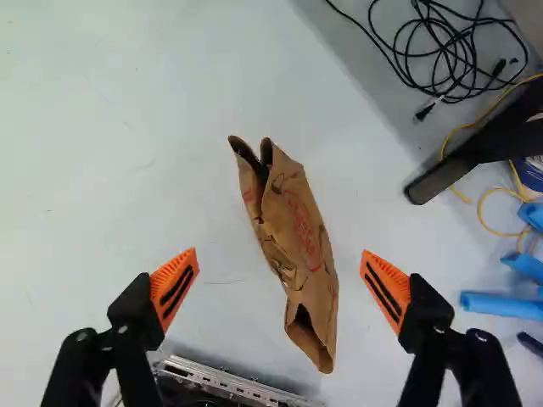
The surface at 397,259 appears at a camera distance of 63.8 cm.
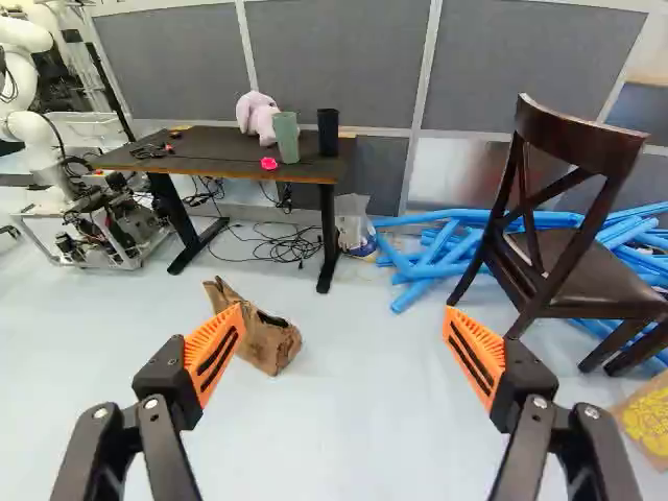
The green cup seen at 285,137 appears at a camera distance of 92.0 cm.
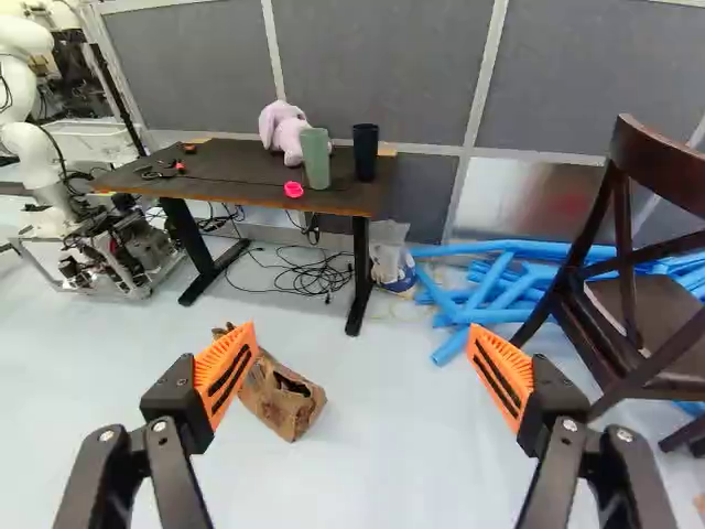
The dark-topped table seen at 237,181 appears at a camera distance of 93.5 cm.
